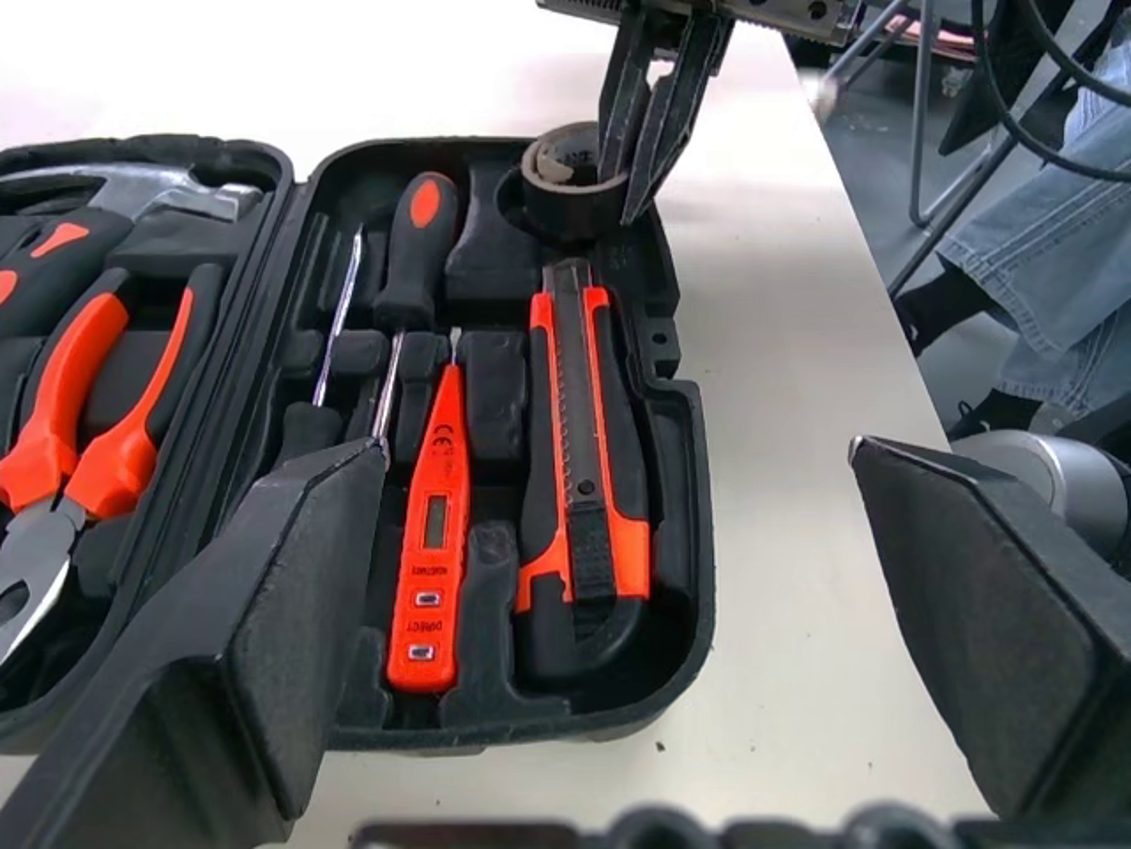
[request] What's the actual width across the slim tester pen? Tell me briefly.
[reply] Best guess: 1.7 cm.
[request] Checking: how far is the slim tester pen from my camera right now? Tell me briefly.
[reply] Somewhere near 19.2 cm.
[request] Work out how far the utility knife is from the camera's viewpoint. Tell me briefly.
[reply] Depth: 21.1 cm.
